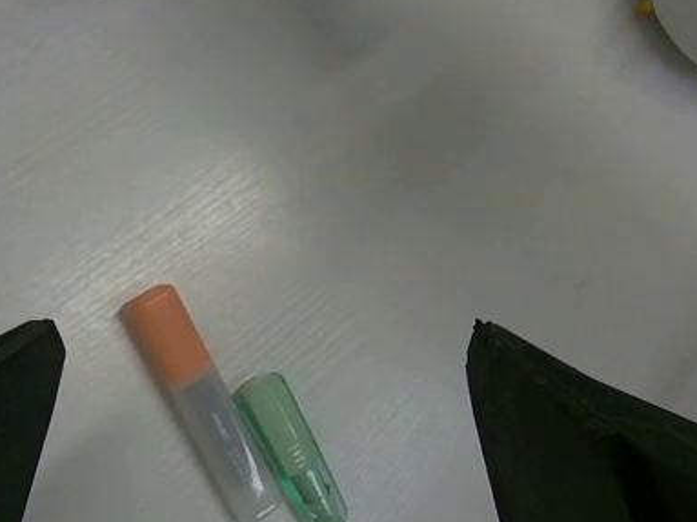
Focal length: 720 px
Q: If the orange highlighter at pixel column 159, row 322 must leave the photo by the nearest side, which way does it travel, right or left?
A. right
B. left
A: B.
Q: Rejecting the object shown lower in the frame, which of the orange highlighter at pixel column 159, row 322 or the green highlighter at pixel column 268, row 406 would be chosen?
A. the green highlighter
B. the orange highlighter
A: B.
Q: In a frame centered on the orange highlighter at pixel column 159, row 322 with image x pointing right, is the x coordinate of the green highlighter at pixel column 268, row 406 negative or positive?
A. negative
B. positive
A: B.
